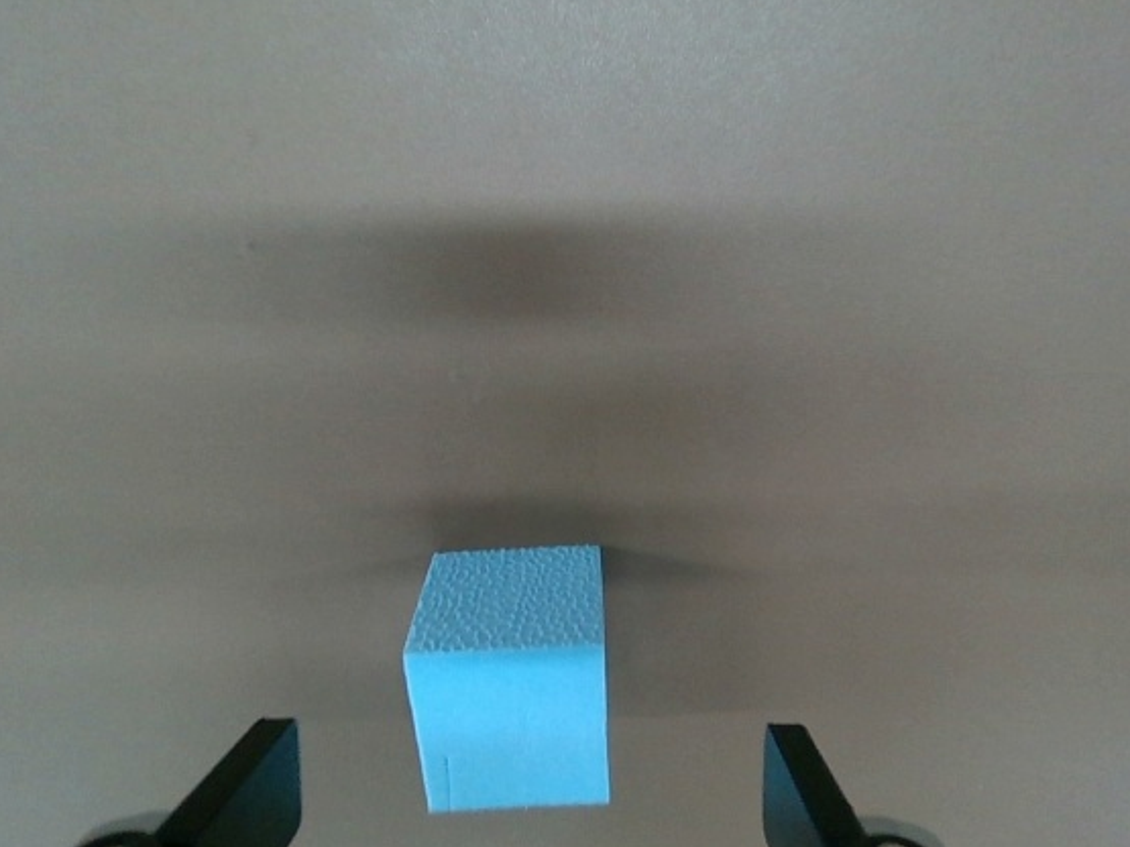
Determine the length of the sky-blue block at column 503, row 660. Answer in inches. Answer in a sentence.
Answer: Judging from the image, the sky-blue block at column 503, row 660 is about 3.2 in long.
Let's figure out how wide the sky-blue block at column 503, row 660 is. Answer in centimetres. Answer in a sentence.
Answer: The width of the sky-blue block at column 503, row 660 is 5.7 cm.
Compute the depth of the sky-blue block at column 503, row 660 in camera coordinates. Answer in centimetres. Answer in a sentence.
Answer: From the viewpoint of this photo, the sky-blue block at column 503, row 660 is 22.9 cm away.
